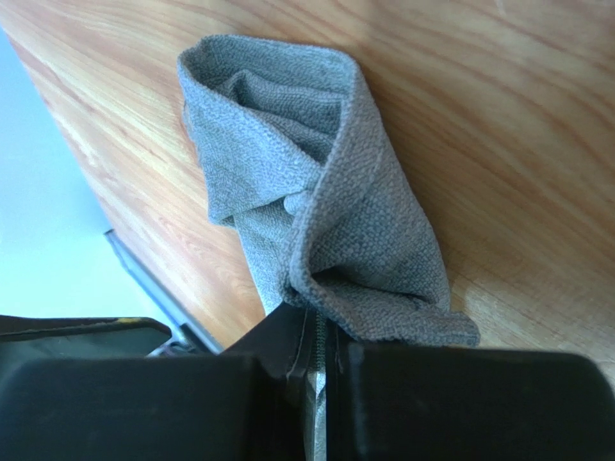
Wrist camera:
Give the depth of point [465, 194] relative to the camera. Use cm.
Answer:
about 9.5 centimeters
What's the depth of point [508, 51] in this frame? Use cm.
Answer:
about 7.1 centimeters
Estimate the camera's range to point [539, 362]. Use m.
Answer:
about 0.032 meters
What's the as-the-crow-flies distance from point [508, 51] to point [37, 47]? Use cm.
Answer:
about 37.4 centimeters
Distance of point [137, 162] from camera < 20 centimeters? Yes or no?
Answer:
no
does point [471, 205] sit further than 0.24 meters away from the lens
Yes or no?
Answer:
no
